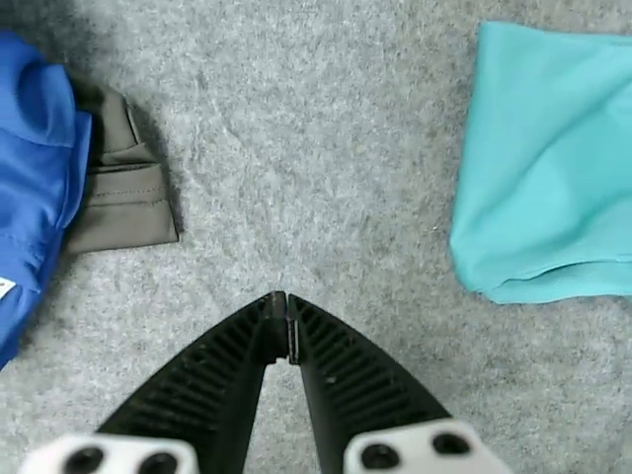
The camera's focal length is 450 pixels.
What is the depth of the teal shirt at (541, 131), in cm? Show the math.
True span ≈ 14.1 cm
Opposite edges: (541, 31), (541, 301)
Apparent span = 301 − 31 = 270 px
Distance = focal length × true span ÷ apparent span = 450 × 14.1 ÷ 270 = 23.5 cm
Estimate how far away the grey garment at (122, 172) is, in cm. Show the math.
True span ≈ 7.6 cm
Opposite edges: (121, 247), (124, 100)
Apparent span = √((124 − 121)² + (247 − 100)²) = 147 px
Distance = focal length × true span ÷ apparent span = 450 × 7.6 ÷ 147 = 23.3 cm
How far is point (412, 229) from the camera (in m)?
0.252
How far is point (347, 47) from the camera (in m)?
0.231
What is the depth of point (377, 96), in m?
0.237
